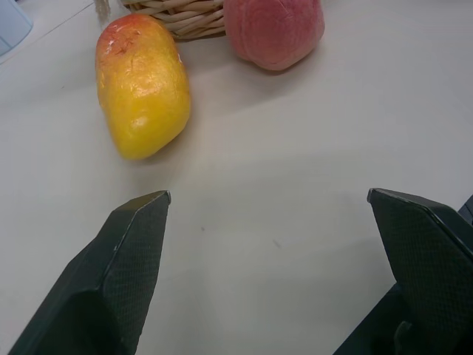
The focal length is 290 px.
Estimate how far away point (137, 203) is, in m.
0.08
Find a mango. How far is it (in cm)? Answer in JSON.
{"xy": [142, 87], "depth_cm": 15.1}
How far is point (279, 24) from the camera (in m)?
0.15
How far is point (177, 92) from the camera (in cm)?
15.8
